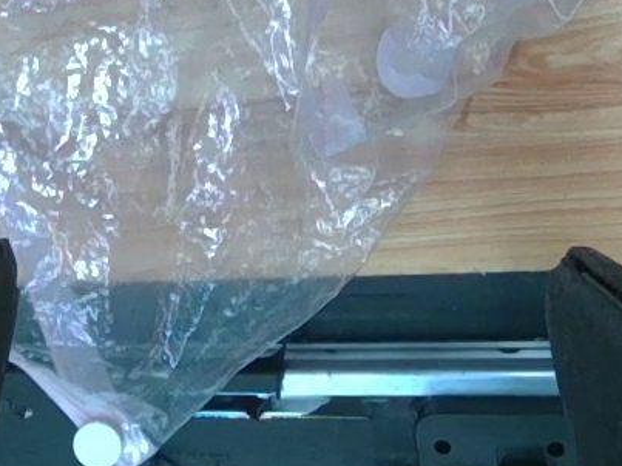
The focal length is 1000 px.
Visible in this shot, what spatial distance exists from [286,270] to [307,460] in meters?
0.10

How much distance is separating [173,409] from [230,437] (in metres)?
0.08

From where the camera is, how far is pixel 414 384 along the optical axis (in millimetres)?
378

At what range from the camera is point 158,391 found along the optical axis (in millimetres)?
327

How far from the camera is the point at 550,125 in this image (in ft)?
1.06

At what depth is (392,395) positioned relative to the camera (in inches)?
15.05

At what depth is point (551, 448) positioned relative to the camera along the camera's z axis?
1.214ft

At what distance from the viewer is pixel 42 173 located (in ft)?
1.02

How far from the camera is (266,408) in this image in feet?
1.30

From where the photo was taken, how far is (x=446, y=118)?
1.054ft

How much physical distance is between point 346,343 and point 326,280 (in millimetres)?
57

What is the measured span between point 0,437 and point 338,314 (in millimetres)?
163

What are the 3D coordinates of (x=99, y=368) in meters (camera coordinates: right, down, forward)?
(-0.068, 0.043, 0.320)

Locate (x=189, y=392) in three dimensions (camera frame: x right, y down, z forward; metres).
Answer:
(-0.041, 0.052, 0.332)

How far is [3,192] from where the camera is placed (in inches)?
12.24

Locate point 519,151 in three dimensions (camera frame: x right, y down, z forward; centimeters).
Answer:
(6.8, -2.7, 33.0)
